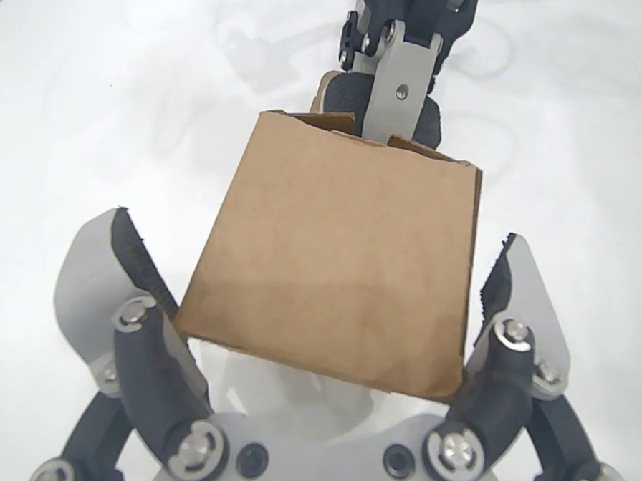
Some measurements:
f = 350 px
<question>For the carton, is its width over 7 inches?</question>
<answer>No.</answer>
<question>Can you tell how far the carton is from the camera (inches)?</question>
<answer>4.2 inches.</answer>
